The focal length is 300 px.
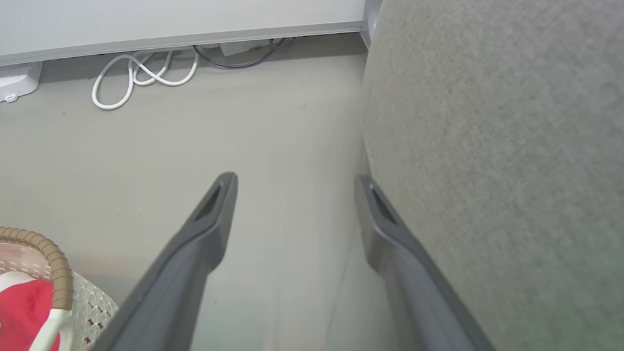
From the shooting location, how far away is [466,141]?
13.1cm

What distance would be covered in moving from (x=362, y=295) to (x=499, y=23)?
11.62 inches

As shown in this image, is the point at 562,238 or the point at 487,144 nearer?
the point at 562,238

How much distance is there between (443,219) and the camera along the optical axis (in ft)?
0.489

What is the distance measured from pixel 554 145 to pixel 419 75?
95mm

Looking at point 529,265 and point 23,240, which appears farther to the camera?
point 23,240

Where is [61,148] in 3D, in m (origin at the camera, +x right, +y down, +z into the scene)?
(-0.412, -0.044, 0.453)

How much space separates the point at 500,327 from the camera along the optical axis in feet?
0.362

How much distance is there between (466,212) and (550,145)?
4.7 cm

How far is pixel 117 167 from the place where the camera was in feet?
1.422

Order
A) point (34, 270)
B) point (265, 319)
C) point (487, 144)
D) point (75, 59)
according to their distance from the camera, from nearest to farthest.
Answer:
point (487, 144)
point (34, 270)
point (265, 319)
point (75, 59)

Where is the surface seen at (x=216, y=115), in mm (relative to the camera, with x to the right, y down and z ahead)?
(-166, -104, 498)

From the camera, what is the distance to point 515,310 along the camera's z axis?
0.340 feet

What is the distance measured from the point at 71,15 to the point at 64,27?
30 millimetres

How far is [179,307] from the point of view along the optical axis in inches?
2.47

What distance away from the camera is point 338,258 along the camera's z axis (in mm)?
360

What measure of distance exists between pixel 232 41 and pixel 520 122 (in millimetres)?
517

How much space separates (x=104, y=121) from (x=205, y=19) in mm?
250

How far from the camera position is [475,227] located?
0.410 ft

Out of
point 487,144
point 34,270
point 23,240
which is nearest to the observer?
point 487,144

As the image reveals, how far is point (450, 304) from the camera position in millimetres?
63

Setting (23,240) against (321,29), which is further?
(321,29)

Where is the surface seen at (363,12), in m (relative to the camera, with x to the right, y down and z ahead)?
(0.090, -0.284, 0.506)
